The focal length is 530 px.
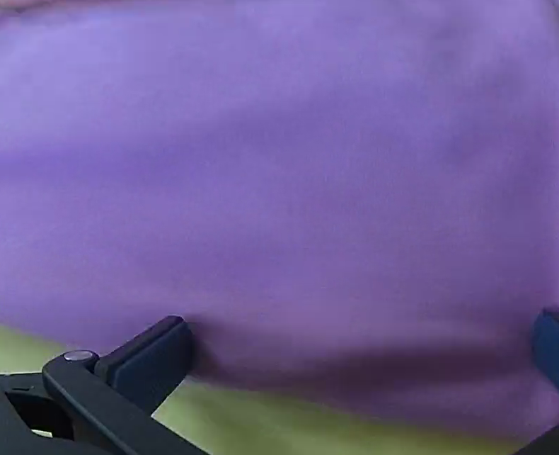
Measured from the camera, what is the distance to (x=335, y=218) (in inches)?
6.88

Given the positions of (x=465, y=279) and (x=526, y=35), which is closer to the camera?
(x=465, y=279)

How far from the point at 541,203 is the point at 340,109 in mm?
87

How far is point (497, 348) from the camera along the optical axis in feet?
0.414

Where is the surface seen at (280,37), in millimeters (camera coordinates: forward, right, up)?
(252, -1, 94)

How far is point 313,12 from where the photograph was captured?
262 millimetres

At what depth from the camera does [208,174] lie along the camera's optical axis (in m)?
0.202

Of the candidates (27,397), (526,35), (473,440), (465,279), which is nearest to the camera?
(27,397)

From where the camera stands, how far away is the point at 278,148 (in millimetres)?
202

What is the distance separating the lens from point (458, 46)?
0.217m

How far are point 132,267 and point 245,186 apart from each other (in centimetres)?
5.1

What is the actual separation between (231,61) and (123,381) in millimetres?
183

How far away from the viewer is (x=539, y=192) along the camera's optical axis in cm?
16.2

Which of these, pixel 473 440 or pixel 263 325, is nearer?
pixel 473 440

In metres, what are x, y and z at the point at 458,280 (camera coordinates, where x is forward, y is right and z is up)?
(0.148, 0.052, -0.016)

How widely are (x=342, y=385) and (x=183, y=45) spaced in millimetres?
201

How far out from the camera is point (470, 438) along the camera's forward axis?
11.9cm

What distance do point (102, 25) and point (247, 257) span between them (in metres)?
0.214

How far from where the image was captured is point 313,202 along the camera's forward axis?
181 mm

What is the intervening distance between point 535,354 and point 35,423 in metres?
0.114

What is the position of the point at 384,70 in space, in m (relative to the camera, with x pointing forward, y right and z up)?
(0.216, 0.044, 0.067)

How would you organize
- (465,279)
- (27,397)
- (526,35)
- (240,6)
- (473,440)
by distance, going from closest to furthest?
(27,397), (473,440), (465,279), (526,35), (240,6)

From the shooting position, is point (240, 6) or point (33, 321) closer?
point (33, 321)
